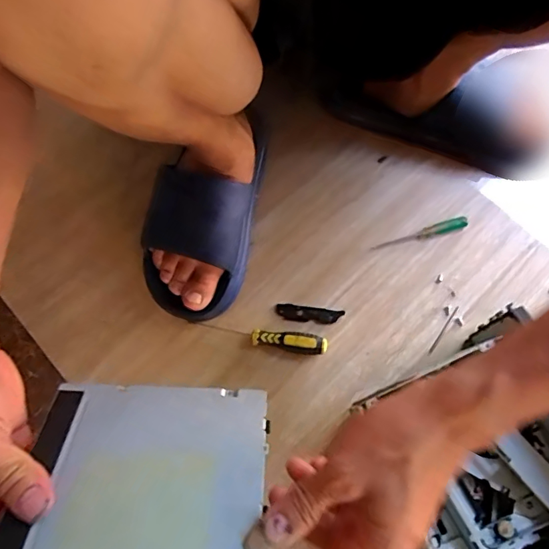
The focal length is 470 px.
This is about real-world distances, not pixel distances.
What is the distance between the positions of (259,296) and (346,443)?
0.290 m

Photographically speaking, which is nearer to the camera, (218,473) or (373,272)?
(218,473)

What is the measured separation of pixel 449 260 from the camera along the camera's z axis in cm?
54.4

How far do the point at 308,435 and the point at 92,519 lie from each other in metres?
0.257

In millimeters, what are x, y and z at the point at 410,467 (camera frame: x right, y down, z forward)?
(72, 102, 248)

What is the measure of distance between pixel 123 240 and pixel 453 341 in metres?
0.403

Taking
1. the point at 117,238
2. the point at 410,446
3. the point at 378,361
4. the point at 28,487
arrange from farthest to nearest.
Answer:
the point at 117,238
the point at 378,361
the point at 28,487
the point at 410,446

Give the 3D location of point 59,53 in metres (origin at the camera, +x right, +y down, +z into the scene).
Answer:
(-0.077, -0.079, 0.168)

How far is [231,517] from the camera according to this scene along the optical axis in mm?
285

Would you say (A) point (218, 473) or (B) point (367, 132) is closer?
(A) point (218, 473)

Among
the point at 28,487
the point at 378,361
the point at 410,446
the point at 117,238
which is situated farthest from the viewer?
the point at 117,238

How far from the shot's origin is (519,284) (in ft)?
1.753

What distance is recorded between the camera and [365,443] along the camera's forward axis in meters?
0.261

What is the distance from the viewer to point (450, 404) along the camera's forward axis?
25.0 centimetres

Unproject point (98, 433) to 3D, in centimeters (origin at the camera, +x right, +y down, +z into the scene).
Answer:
(-12.3, 11.1, 32.6)

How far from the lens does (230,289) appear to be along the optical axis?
525 mm

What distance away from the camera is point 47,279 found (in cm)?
56.8

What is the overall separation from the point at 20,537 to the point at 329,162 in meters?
0.490

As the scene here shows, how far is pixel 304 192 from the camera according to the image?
0.584m

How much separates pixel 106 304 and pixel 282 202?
24.5 cm

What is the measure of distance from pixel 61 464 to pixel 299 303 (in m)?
0.302

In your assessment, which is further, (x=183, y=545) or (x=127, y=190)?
(x=127, y=190)

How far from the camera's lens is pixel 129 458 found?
0.314 m
